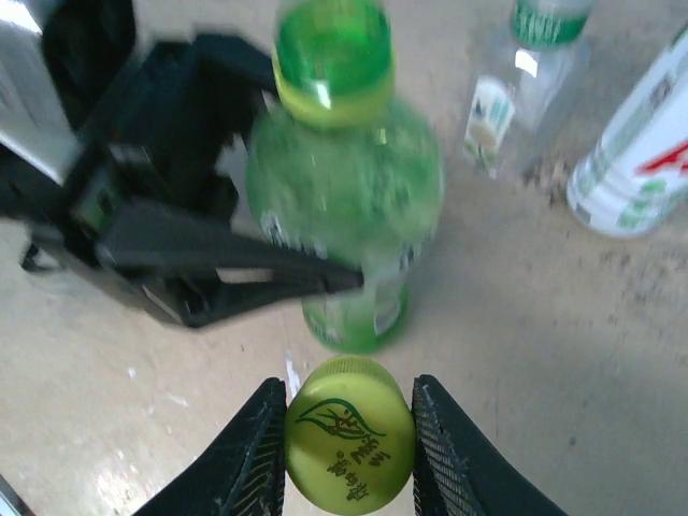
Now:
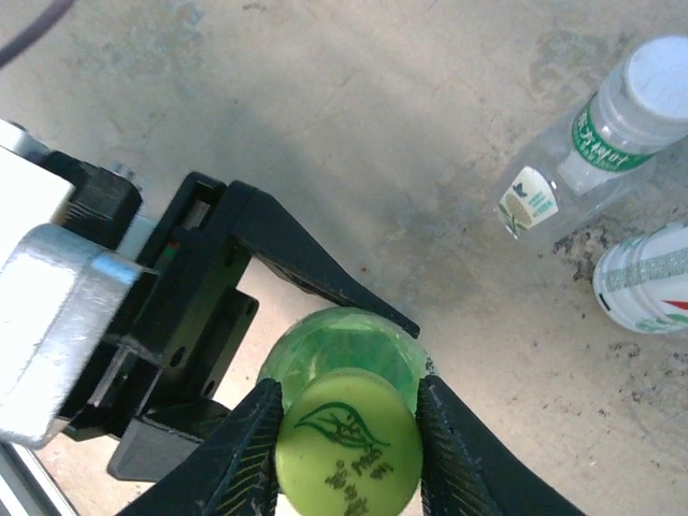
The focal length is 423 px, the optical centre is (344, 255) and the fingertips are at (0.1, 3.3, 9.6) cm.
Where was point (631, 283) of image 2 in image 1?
[600, 174]
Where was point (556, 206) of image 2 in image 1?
[512, 106]
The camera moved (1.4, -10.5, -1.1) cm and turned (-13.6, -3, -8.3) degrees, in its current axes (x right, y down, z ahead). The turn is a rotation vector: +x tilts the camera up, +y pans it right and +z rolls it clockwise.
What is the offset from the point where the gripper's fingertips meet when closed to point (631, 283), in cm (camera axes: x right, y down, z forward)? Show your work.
Match in image 1: (600, 174)
Lens distortion: small
Without the rotation = (600, 174) rotated by (13.6, 3, 8.3) degrees = (668, 103)
Disparity in y = 103 - 283 = -180 px
Pixels from centre = 103 - 255 = -152 px
Depth = (focal length * move down - pixels from centre * move ahead) / disparity = (423 * (-10.5) - (-152) * (-1.1)) / (-180) = (-4441.5 - 167.2) / (-180) = -4608.7 / (-180) = 25.6 cm
Right of the camera ~ 17.6 cm
Down from the camera ~ 1.7 cm
Offset = (right, down, depth) - fingertips = (17.6, 1.7, 25.6) - (0.1, 3.3, 9.6) = (17.5, -1.6, 16.0) cm
Between the fingers? no
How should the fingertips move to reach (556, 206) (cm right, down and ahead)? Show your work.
Match in image 1: (512, 106)
Lens distortion: small
Without the rotation = (512, 106) rotated by (13.6, 3, 8.3) degrees = (591, 8)
Disparity in y = 8 - 206 = -198 px
Pixels from centre = 8 - 255 = -247 px
Depth = (focal length * move down - pixels from centre * move ahead) / disparity = (423 * (-10.5) - (-247) * (-1.1)) / (-198) = (-4441.5 - 271.7) / (-198) = -4713.2 / (-198) = 23.8 cm
Right of the camera ~ 12.1 cm
Down from the camera ~ -2.8 cm
Offset = (right, down, depth) - fingertips = (12.1, -2.8, 23.8) - (0.1, 3.3, 9.6) = (12.0, -6.1, 14.2) cm
Between the fingers? no
